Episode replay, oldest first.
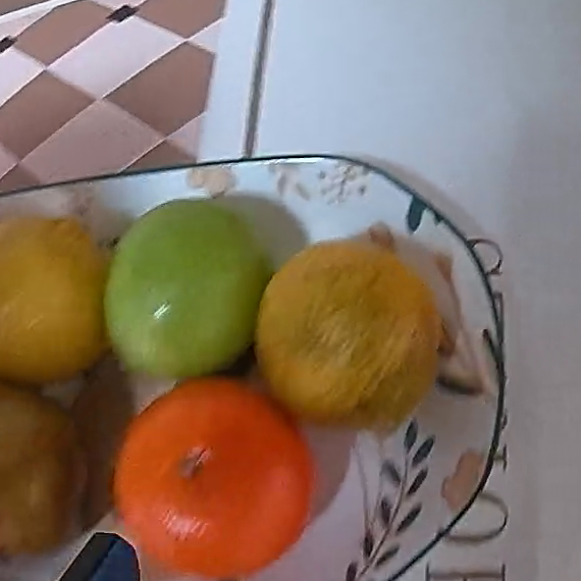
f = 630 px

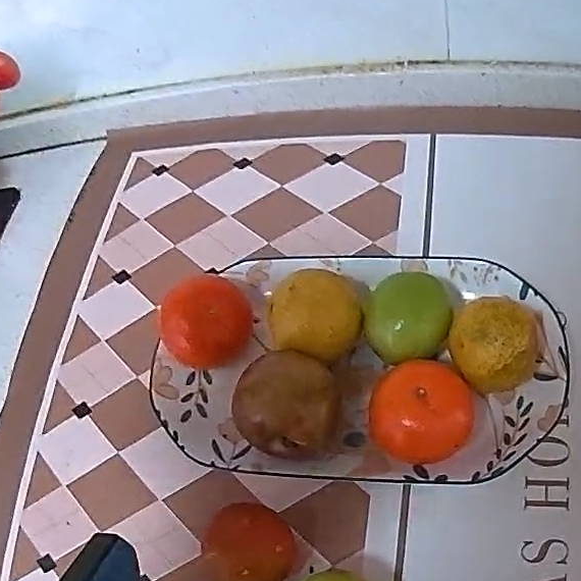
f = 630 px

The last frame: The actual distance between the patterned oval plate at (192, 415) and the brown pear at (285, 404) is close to 3.8 in.
